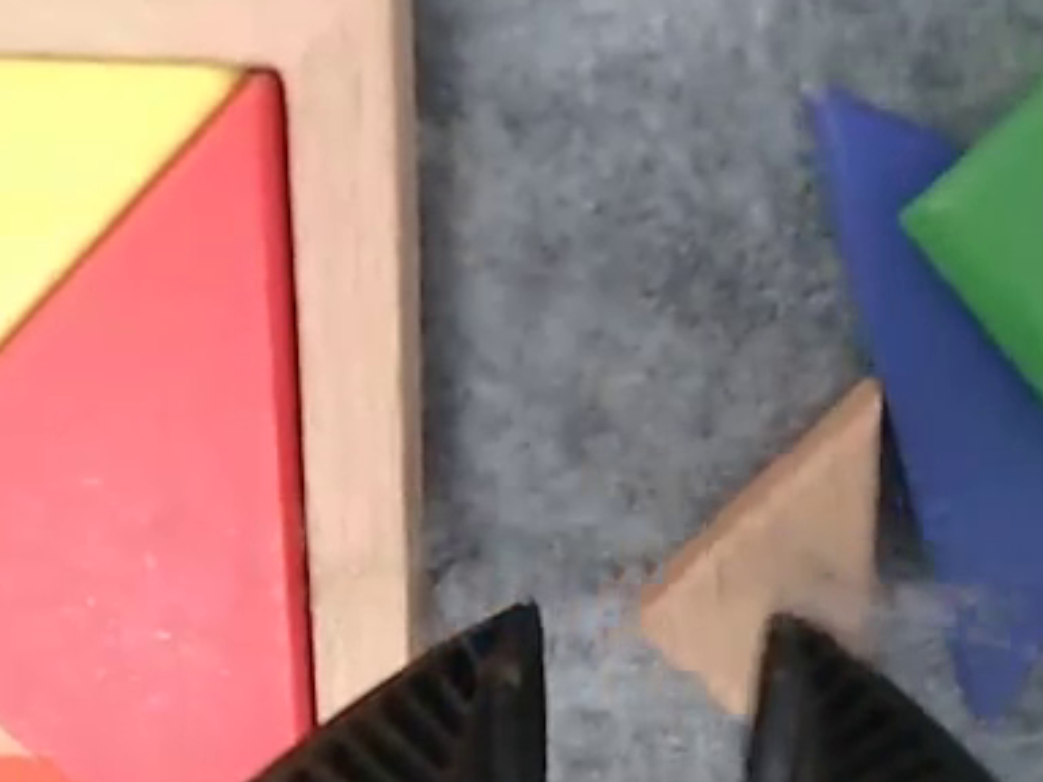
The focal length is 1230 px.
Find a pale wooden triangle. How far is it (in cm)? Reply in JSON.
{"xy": [791, 547], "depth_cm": 11.7}
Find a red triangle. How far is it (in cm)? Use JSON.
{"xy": [80, 547], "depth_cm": 11.8}
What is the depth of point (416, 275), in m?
0.11
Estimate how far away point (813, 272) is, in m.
0.11
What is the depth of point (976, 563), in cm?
11.6
